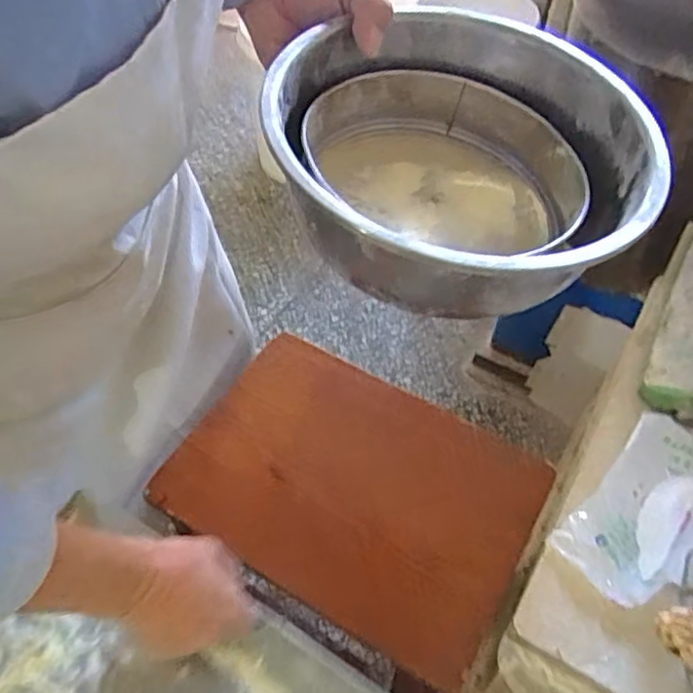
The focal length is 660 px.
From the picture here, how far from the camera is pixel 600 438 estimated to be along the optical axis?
23.59 inches

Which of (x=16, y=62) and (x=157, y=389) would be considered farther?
(x=157, y=389)

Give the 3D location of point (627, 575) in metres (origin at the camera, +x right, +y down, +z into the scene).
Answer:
(0.215, 0.175, 0.502)

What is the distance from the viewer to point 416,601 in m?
0.614

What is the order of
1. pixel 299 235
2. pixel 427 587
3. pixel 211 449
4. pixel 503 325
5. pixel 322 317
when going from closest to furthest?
pixel 427 587, pixel 211 449, pixel 503 325, pixel 322 317, pixel 299 235

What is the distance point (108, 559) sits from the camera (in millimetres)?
421

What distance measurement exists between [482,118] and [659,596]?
37.4cm

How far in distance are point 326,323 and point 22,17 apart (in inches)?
48.87

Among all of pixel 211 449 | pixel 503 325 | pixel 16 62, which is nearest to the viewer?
pixel 16 62

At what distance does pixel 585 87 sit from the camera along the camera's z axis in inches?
15.81

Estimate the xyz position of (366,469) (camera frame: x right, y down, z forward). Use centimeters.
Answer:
(2.2, 13.1, 70.5)

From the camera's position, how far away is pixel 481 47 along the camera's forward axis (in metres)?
0.426

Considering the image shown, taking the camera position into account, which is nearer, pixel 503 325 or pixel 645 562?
pixel 645 562

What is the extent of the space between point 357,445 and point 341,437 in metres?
0.020

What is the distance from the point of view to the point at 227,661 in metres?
0.524

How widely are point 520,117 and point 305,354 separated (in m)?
0.399

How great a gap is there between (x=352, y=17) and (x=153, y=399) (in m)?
0.412

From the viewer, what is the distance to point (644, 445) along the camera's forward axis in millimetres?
562

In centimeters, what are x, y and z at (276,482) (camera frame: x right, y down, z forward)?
(-7.3, 14.3, 68.9)

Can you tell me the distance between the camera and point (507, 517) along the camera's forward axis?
0.677 meters

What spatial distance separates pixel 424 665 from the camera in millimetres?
574

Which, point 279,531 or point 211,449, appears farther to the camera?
point 211,449

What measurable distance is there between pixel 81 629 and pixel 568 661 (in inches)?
15.15
